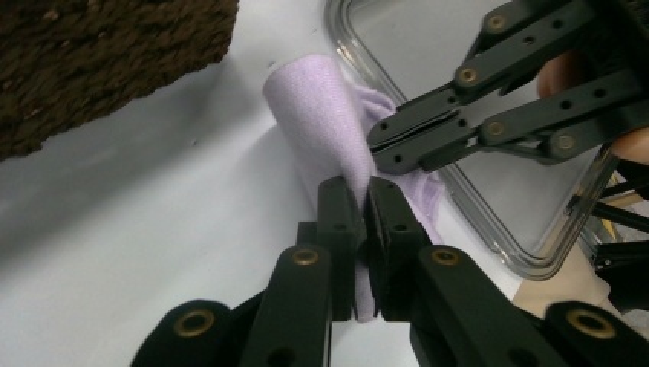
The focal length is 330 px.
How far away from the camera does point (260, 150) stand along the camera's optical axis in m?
0.145

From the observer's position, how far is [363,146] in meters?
0.092

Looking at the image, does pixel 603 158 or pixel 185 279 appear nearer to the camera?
pixel 185 279

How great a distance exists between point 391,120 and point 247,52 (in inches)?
3.01

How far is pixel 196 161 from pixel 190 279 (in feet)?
0.150

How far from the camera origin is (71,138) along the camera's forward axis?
0.118 metres

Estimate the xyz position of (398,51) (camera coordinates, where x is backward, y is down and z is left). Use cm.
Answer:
(-19.4, -7.8, -4.3)

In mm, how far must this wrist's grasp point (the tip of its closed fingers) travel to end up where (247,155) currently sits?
55

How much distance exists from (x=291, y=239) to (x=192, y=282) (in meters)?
0.041

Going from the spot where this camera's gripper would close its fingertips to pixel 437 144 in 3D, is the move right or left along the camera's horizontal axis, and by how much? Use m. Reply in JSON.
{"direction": "right", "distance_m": 0.033}

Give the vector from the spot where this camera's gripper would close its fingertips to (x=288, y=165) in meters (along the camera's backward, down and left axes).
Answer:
(-0.035, -0.015, 0.026)

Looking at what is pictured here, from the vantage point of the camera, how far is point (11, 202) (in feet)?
0.352

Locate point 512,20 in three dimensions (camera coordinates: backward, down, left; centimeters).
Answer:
(-12.4, -6.1, -7.0)

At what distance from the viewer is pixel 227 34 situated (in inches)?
5.33

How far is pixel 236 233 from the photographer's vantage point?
132 mm

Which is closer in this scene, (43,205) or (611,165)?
(43,205)

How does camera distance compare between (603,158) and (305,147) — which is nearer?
(305,147)

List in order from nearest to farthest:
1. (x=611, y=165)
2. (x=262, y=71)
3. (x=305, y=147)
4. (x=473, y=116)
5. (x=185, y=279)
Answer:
(x=305, y=147) → (x=185, y=279) → (x=262, y=71) → (x=473, y=116) → (x=611, y=165)

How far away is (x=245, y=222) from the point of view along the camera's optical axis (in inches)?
5.31

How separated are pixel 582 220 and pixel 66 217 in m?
0.270

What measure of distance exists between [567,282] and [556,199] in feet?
0.502

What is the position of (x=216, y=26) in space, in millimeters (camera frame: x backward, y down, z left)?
(-126, -60, 42)

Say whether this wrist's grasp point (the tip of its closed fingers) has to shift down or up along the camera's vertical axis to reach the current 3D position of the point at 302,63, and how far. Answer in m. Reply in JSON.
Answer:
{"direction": "up", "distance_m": 0.040}

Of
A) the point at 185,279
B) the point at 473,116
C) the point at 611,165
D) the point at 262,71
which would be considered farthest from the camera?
the point at 611,165

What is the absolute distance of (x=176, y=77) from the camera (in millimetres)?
132

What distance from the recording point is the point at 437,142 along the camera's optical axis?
0.411ft
